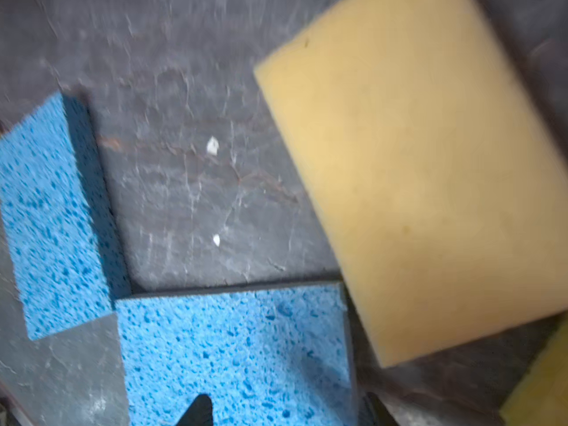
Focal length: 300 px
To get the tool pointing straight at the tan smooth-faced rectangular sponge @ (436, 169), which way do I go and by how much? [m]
right 0.050 m; up 0.065 m

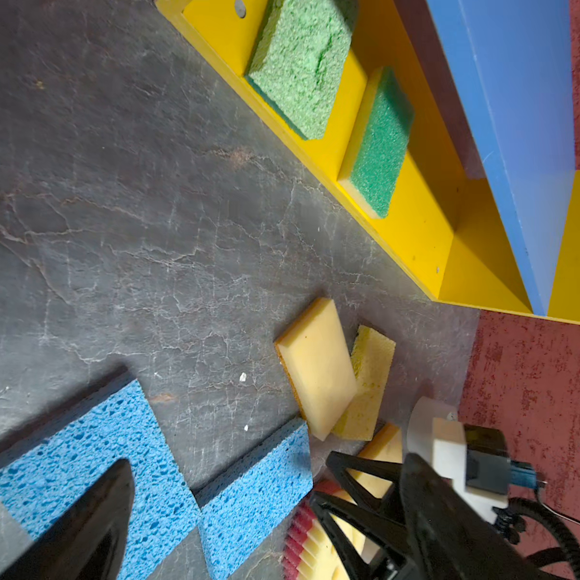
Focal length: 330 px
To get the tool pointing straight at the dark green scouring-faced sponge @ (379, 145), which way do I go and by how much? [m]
right 0.110 m; up 0.062 m

